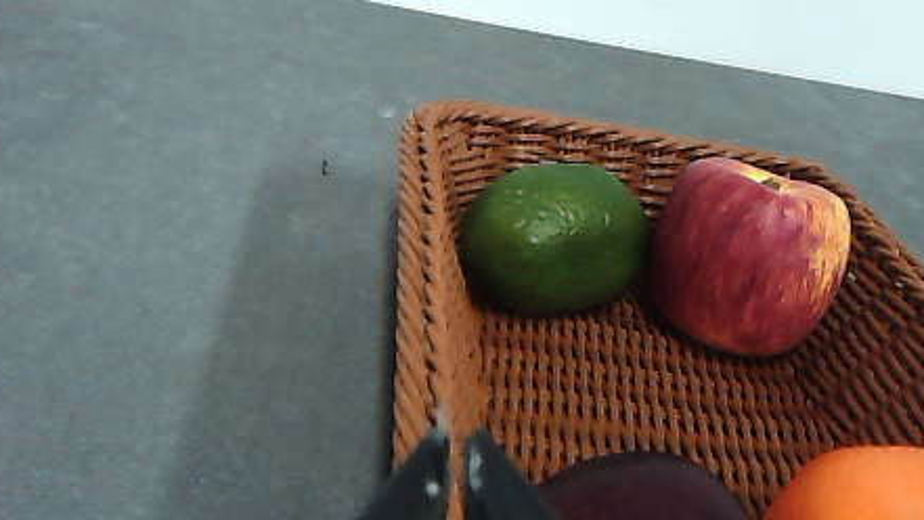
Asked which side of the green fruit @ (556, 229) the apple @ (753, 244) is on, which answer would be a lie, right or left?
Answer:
left
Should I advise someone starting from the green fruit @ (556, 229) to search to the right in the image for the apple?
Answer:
yes
